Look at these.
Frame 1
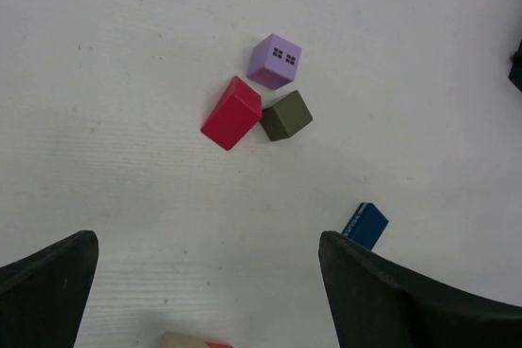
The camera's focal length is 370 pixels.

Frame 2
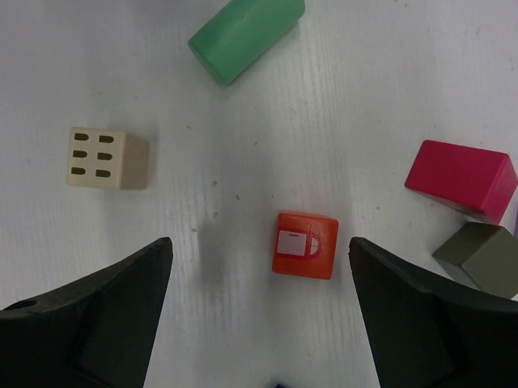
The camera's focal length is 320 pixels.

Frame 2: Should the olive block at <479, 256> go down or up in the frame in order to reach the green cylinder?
Up
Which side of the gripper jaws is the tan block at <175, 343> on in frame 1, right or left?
Left
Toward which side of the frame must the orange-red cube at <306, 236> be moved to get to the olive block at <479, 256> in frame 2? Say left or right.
Right
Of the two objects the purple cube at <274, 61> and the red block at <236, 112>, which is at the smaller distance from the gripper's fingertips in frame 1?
The red block
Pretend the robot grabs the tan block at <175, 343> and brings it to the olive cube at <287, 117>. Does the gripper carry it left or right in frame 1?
Right
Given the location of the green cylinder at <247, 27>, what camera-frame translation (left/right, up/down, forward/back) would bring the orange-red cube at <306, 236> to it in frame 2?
29 millimetres to the left, 103 millimetres up and 3 millimetres forward
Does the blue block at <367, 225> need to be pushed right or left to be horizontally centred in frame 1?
Left
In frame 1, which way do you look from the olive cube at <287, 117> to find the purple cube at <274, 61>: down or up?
Up
